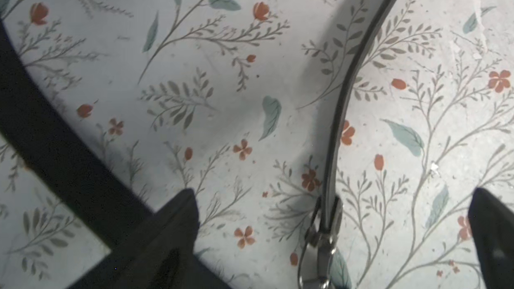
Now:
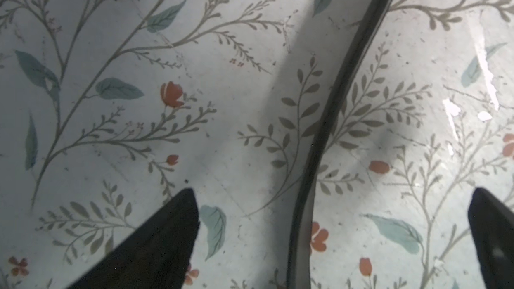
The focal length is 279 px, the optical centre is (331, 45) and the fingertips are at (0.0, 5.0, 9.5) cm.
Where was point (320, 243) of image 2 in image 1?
[348, 138]
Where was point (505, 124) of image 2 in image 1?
[491, 64]
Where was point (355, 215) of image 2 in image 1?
[376, 119]
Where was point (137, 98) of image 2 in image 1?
[236, 10]
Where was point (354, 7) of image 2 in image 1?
out of view
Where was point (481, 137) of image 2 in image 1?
[473, 71]
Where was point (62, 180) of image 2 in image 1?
[167, 63]
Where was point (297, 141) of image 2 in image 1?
[342, 57]
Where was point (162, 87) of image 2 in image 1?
[255, 5]
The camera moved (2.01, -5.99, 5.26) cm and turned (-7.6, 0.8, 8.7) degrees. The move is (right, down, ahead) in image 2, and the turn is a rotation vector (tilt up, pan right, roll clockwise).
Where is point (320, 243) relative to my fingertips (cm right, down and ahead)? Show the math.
In image 1: (348, 138)
Lens distortion: small
Without the rotation = (348, 138) rotated by (7.6, -0.8, -8.7) degrees = (354, 95)
Shift in y = 95 - 243 = -148 px
Pixels from centre = 95 - 45 = 50 px
Depth = (focal length · move down - pixels from centre · move ahead) / shift = (279 · (-5.99) - 50 · 5.26) / (-148) = (-1671.21 - 263) / (-148) = -1934.21 / (-148) = 13.1 cm
Right of the camera ≈ -0.5 cm
Down from the camera ≈ 8.8 cm
Offset = (right, down, depth) - fingertips = (-0.5, 8.8, 13.1) - (0.0, 5.0, 9.5) = (-0.5, 3.8, 3.6) cm
Between the fingers? no
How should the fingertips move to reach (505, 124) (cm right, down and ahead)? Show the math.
In image 1: (491, 64)
Lens distortion: small
Without the rotation = (491, 64) rotated by (7.6, -0.8, -8.7) degrees = (485, 3)
Shift in y = 3 - 124 = -121 px
Pixels from centre = 3 - 45 = -42 px
Depth = (focal length · move down - pixels from centre · move ahead) / shift = (279 · (-5.99) - (-42) · 5.26) / (-121) = (-1671.21 - (-220.92)) / (-121) = -1450.29 / (-121) = 12.0 cm
Right of the camera ≈ 7.5 cm
Down from the camera ≈ 3.2 cm
Offset = (right, down, depth) - fingertips = (7.5, 3.2, 12.0) - (0.0, 5.0, 9.5) = (7.5, -1.8, 2.5) cm
Between the fingers? no
